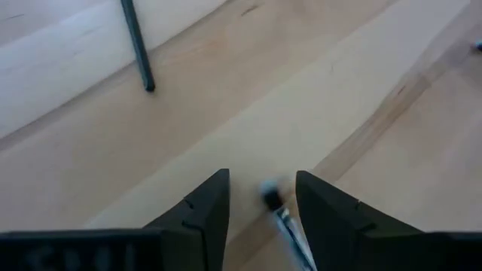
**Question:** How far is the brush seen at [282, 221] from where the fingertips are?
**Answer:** about 21 mm

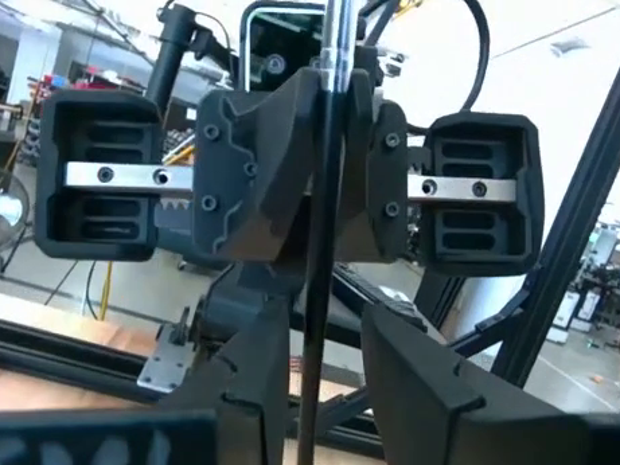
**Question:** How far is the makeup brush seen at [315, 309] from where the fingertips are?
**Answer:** about 6 mm

